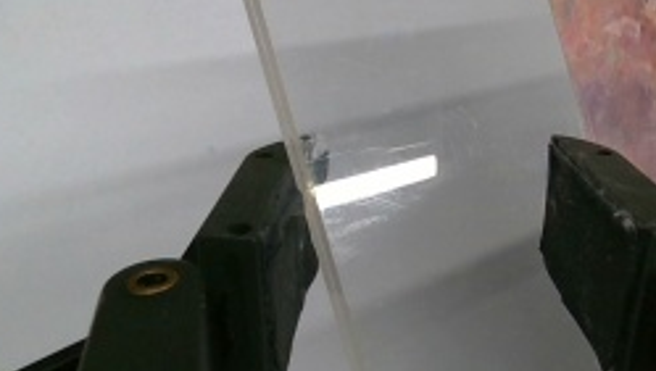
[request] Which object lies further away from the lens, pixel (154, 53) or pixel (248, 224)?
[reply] Farther: pixel (154, 53)
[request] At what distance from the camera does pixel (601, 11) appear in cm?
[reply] That's 13cm.
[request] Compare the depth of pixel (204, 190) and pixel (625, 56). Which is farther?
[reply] Pixel (204, 190) is the farther one.
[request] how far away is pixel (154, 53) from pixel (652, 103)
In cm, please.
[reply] Straight line: 19cm.
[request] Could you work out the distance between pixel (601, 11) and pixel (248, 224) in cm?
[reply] Roughly 11cm.
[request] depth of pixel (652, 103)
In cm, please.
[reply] 13cm from the camera.
